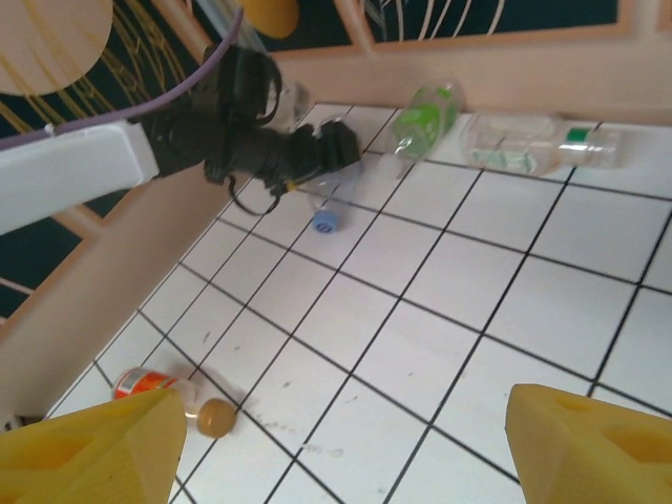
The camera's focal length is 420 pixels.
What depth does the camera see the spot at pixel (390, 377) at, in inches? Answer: 16 inches
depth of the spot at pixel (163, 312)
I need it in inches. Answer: 25 inches
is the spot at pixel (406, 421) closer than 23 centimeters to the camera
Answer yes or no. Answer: no
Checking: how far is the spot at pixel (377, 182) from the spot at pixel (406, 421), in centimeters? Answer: 34 centimeters
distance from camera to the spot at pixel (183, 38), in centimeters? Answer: 69 centimeters
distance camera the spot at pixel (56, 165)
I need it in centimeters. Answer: 32 centimeters
